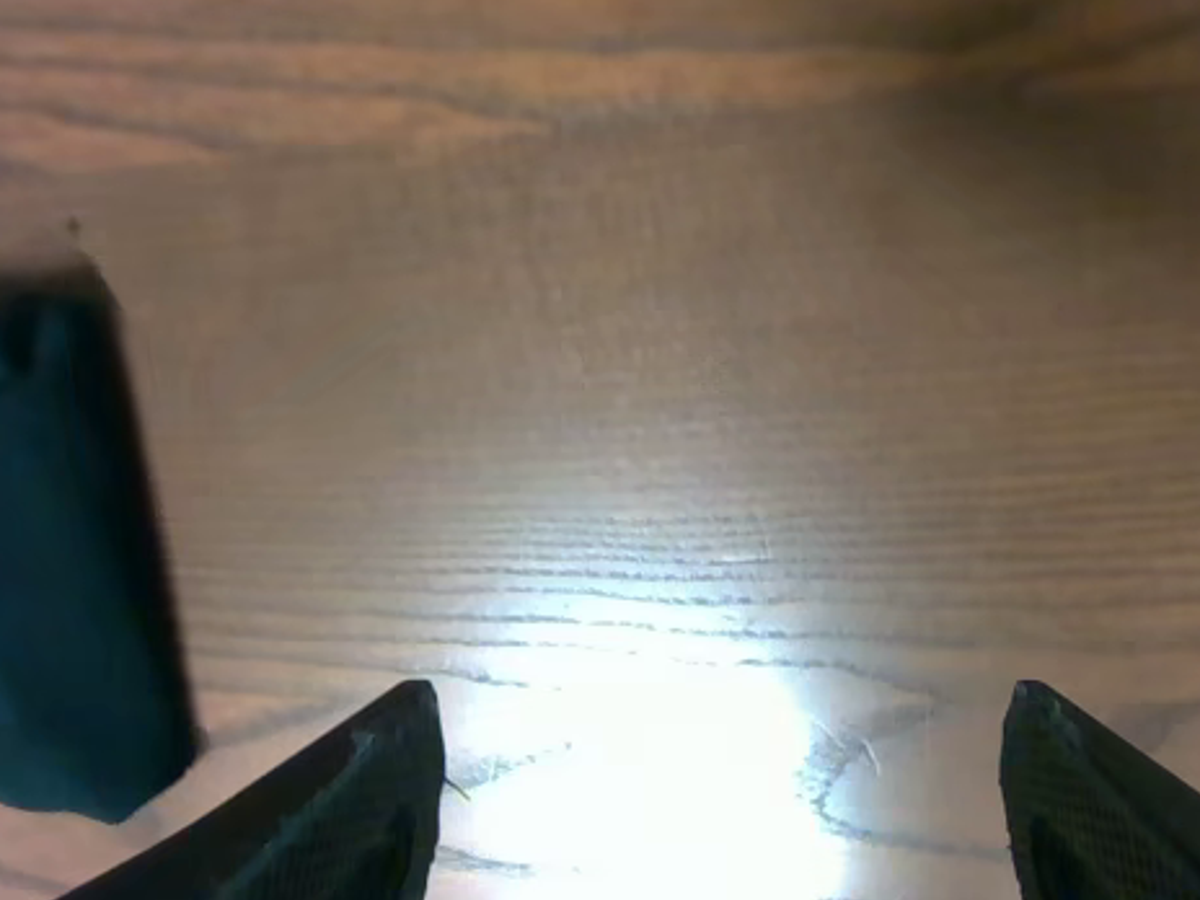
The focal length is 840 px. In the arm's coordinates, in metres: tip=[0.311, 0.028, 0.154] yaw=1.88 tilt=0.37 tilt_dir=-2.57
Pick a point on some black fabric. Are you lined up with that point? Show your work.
Black fabric: pixel (45, 707)
Where the gripper would land: (774, 516)
Error right in the image ≈ -0.234 m
Error up in the image ≈ -0.067 m
Image right, in the arm's axes = (cos(yaw), sin(yaw)) = (cos(1.88), sin(1.88)) = (-0.304, 0.953)
Image up, in the arm's axes = (-sin(yaw), cos(yaw)) = (-0.953, -0.304)
Move = error right * image right + error up * image up = -0.234 * (-0.304, 0.953) + (-0.067) * (-0.953, -0.304) = (0.135, -0.203) m
Target = tip + move = (0.311, 0.028) + (0.135, -0.203) = (0.446, -0.175) m
Length of the move = sqrt(0.135^2 + (-0.203)^2) = 0.244 m
Lined up (within 0.02 m)? 0.244 >= 0.02, so no
